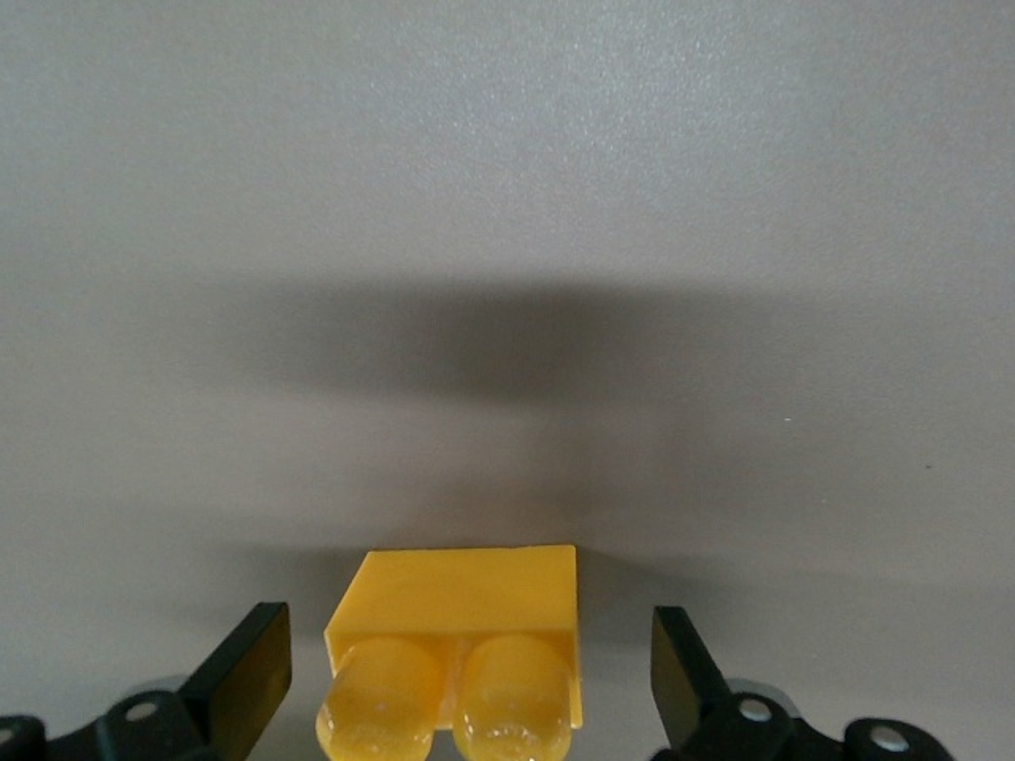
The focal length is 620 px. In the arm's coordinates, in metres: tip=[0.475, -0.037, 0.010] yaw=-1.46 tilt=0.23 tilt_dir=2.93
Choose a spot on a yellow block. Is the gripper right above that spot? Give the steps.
Yellow block: pixel (460, 627)
Going straight down, the gripper lands at: (473, 619)
Error right in the picture ≈ 0.000 m
Error up in the picture ≈ 0.010 m
Picture right, in the arm's axes = (cos(yaw), sin(yaw)) = (cos(-1.46), sin(-1.46)) = (0.111, -0.994)
Picture up, in the arm's axes = (-sin(yaw), cos(yaw)) = (0.994, 0.111)
Move = error right · picture right + error up · picture up = 0.000 · (0.111, -0.994) + 0.010 · (0.994, 0.111) = (0.010, 0.001) m
Target = tip + move = (0.475, -0.037) + (0.010, 0.001) = (0.485, -0.036) m
Length of the move = √(0.010² + 0.001²) = 0.010 m
Lined up (within 0.02 m)? 0.010 < 0.02, so yes
